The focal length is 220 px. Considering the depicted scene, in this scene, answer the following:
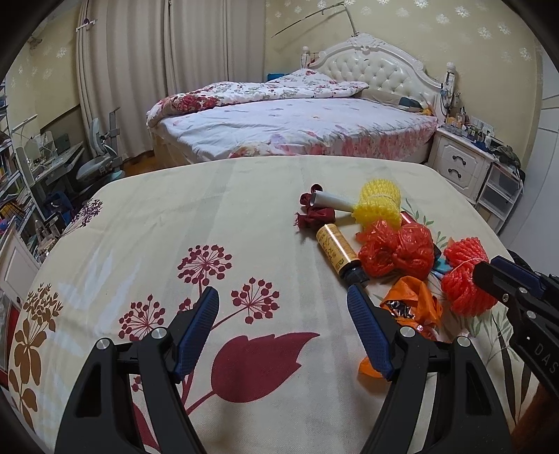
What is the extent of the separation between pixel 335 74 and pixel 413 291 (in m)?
2.631

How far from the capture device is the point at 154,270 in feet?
0.640

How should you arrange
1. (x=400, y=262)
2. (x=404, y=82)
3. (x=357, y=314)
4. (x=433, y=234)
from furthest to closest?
(x=404, y=82)
(x=433, y=234)
(x=400, y=262)
(x=357, y=314)

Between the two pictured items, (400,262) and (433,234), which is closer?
(400,262)

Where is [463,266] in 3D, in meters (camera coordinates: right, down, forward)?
(0.147, 0.026, 0.127)

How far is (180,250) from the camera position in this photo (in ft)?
0.710

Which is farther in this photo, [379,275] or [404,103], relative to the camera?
[404,103]

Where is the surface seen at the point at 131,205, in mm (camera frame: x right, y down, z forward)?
(-250, -50, 290)

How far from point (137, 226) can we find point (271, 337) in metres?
0.234

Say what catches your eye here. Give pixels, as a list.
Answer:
- net (464,279)

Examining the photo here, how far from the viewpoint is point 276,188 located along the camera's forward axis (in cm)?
30.5

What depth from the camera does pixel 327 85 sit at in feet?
5.317

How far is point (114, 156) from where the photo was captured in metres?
1.461

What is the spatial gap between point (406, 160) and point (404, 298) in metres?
1.224

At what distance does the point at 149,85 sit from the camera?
163.7 centimetres

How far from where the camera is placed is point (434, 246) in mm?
189

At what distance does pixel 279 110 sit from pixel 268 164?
612 mm

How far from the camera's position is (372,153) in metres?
0.761
